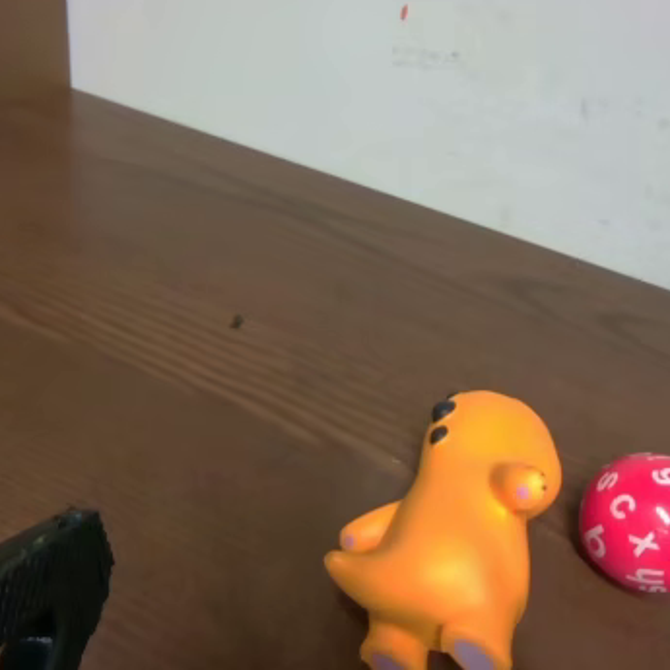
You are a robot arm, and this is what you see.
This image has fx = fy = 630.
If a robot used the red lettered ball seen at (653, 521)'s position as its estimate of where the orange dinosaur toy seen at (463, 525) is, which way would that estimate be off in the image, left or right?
right
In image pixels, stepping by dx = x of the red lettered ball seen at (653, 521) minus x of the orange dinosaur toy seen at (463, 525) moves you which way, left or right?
right
